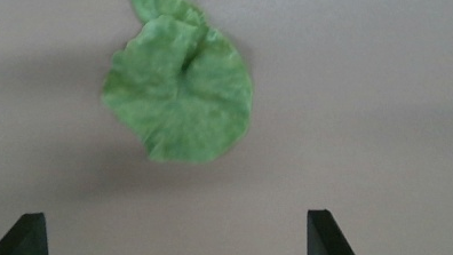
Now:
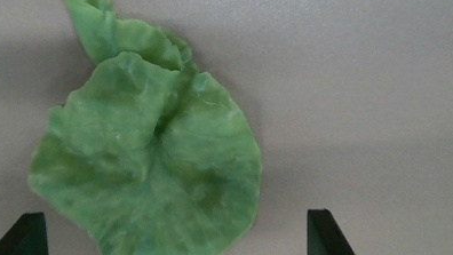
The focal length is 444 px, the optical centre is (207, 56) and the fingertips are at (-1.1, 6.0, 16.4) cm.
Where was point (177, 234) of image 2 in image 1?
[197, 136]
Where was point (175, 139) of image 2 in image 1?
[195, 72]
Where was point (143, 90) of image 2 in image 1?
[175, 39]
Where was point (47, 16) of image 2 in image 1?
out of view
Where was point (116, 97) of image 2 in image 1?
[157, 44]
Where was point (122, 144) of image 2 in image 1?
[161, 74]
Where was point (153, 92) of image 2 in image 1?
[181, 40]
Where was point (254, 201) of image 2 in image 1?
[248, 116]
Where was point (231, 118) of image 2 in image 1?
[231, 57]
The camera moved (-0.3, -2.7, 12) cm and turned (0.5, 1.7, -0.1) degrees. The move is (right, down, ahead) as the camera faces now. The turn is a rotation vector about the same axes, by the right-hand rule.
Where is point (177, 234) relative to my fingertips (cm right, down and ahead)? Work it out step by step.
Match in image 1: (197, 136)
Lens distortion: small
With the camera's turn undone = (197, 136) rotated by (-0.5, -1.7, 0.1) degrees = (184, 140)
Disparity in y = 140 − 234 = -94 px
Pixels from centre = 140 − 56 = 84 px
Depth = (focal length × move down − pixels from centre × move ahead) / disparity = (444 × (-2.7) − 84 × 12) / (-94) = (-1198.8 − 1008) / (-94) = -2206.8 / (-94) = 23.5 cm
Right of the camera = (x − centre x) × depth / focal length = (177 − 207) × 23.5 / 444 = -1.6 cm
Down from the camera = (y − centre y) × depth / focal length = (234 − 56) × 23.5 / 444 = 9.4 cm
From the fingertips = (right, down, depth) − fingertips = (-1.6, 9.4, 23.5) − (-1.1, 6.0, 16.4) = (-0.5, 3.4, 7.1) cm
Would closing now pinch that exact spot? no
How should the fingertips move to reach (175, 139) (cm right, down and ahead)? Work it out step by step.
Match in image 1: (195, 72)
Lens distortion: small
With the camera's turn undone = (195, 72) rotated by (-0.5, -1.7, 0.1) degrees = (182, 76)
Disparity in y = 76 − 139 = -63 px
Pixels from centre = 76 − 56 = 20 px
Depth = (focal length × move down − pixels from centre × move ahead) / disparity = (444 × (-2.7) − 20 × 12) / (-63) = (-1198.8 − 240) / (-63) = -1438.8 / (-63) = 22.8 cm
Right of the camera = (x − centre x) × depth / focal length = (175 − 207) × 22.8 / 444 = -1.6 cm
Down from the camera = (y − centre y) × depth / focal length = (139 − 56) × 22.8 / 444 = 4.3 cm
From the fingertips = (right, down, depth) − fingertips = (-1.6, 4.3, 22.8) − (-1.1, 6.0, 16.4) = (-0.5, -1.7, 6.4) cm
Would closing now pinch that exact spot? no
